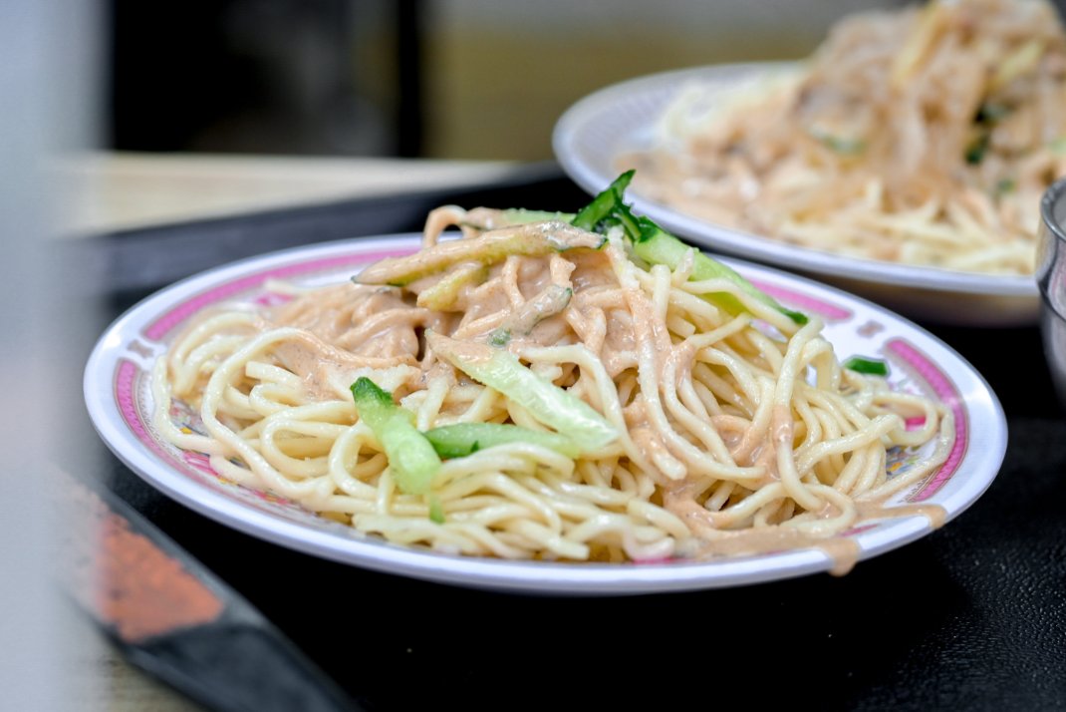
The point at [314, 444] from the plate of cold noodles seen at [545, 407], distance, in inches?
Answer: 2.5 inches
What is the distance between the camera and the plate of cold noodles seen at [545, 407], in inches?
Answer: 15.8 inches
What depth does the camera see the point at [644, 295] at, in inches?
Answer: 16.9 inches
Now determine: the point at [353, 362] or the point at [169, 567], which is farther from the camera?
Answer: the point at [353, 362]
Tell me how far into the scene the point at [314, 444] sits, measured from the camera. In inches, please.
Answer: 16.8 inches
